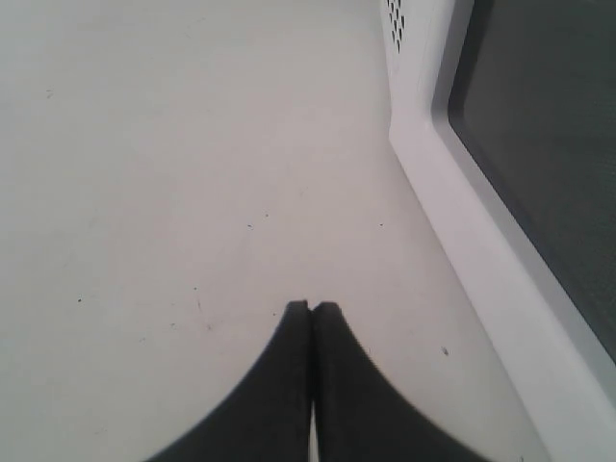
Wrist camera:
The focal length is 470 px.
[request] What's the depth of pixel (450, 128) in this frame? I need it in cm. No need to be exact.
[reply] approximately 29 centimeters
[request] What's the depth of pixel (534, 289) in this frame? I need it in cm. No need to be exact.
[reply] approximately 21 centimeters
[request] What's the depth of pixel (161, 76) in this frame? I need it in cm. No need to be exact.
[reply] approximately 47 centimeters
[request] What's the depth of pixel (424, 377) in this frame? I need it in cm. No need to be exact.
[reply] approximately 24 centimeters
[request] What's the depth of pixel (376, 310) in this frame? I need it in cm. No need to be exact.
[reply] approximately 27 centimeters
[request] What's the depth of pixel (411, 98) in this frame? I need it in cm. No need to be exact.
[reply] approximately 33 centimeters
